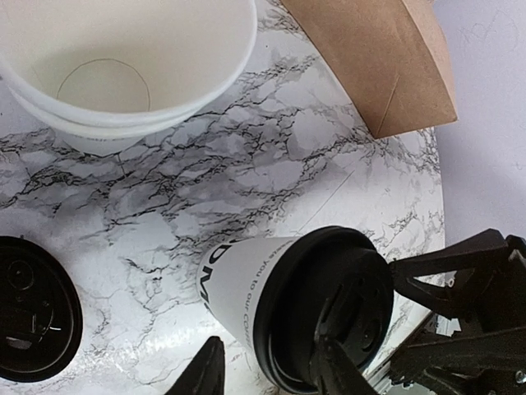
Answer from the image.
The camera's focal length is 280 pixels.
[request] Measure the sideways offset of the black lid at [41, 313] from the jaws. Measure in mm.
[reply] 145 millimetres to the left
[request] Report the horizontal and vertical correction that brings the gripper in line with the cup at [269, 288]. Measure in mm.
[reply] 1 millimetre to the left, then 12 millimetres up
[request] How deep is the black lid at [41, 313] relative to the fingertips, in the gripper's pointing direction? Measure in mm.
[reply] About 23 millimetres
